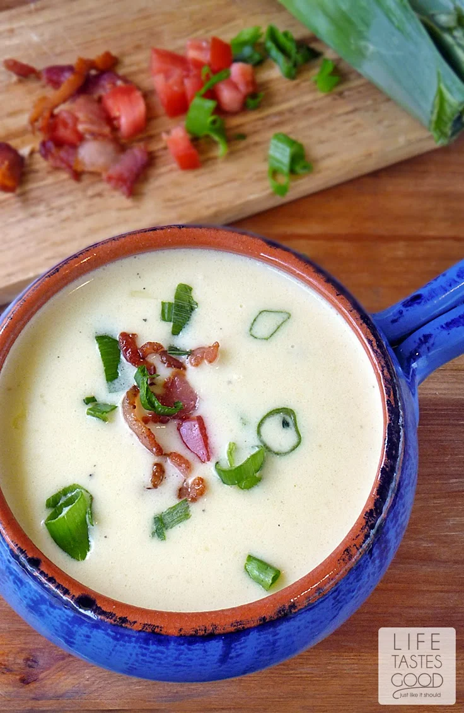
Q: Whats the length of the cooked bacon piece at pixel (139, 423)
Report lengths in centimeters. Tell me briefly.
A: I'd put the cooked bacon piece at pixel (139, 423) at 1.8 cm.
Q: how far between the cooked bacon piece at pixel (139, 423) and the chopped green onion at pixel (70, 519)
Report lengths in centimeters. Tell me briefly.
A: Straight line: 3.3 cm.
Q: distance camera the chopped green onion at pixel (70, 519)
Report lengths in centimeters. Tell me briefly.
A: Somewhere near 28.9 cm.
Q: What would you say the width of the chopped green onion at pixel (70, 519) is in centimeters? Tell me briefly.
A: That'd be about 1.2 cm.
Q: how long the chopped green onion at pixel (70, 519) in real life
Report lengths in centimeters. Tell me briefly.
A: About 1.9 cm.
